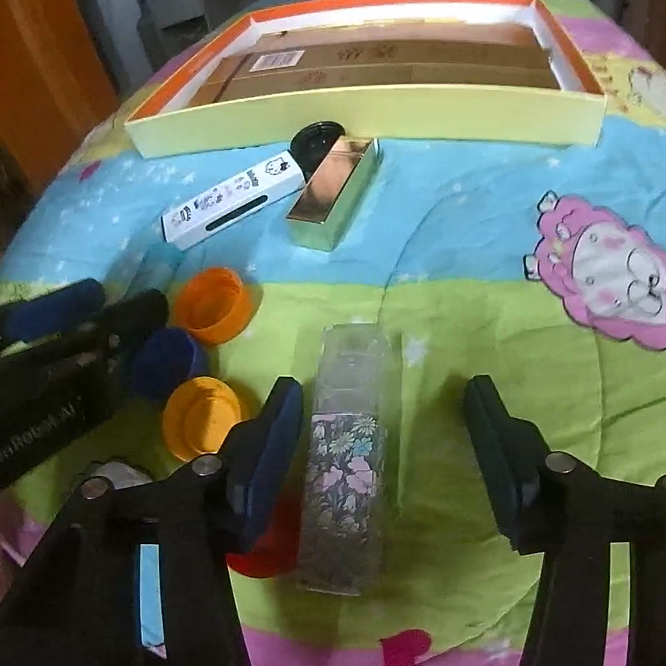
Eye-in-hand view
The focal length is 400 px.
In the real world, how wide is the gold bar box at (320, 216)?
2.4 cm.

